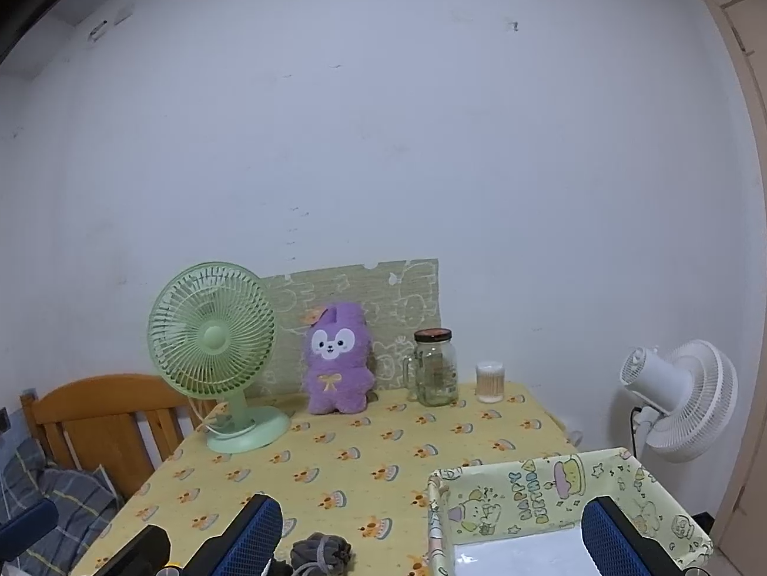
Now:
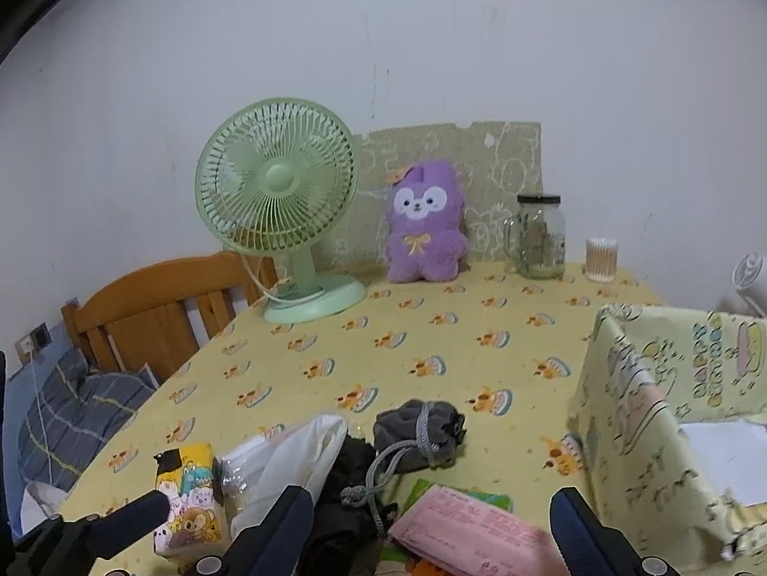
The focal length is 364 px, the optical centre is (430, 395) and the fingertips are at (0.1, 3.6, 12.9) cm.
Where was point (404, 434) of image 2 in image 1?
[310, 558]
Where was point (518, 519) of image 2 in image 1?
out of view
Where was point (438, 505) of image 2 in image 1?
out of view
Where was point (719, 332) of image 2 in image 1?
[534, 474]
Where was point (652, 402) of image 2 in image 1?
[432, 549]
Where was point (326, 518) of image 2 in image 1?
out of view
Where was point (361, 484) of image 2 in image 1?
out of view
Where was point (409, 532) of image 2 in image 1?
out of view
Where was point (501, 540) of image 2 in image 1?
out of view
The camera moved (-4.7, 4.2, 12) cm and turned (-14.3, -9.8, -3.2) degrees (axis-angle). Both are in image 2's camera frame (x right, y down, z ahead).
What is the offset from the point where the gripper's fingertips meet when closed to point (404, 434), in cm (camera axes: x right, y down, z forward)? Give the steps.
Same point in image 1: (310, 558)
Lens distortion: too large to triangulate
Estimated depth ≈ 22.6 cm
Right of the camera = (x − centre x) × depth / focal length = (404 − 430) × 22.6 / 364 = -1.6 cm
Down from the camera = (y − centre y) × depth / focal length = (434 − 395) × 22.6 / 364 = 2.4 cm
Offset = (right, down, depth) − fingertips = (-1.6, 2.4, 22.6) − (0.1, 3.6, 12.9) = (-1.7, -1.2, 9.7) cm
Is that point where the fingertips would close? no
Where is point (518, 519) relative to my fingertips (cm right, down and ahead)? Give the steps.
Same point in image 1: out of view, so can't triangulate
Estimated depth ≈ 16.5 cm
Right of the camera ≈ 4.2 cm
Down from the camera ≈ 6.0 cm
Offset = (right, down, depth) − fingertips = (4.2, 6.0, 16.5) − (0.1, 3.6, 12.9) = (4.1, 2.4, 3.6) cm
Is that point where the fingertips would close? no
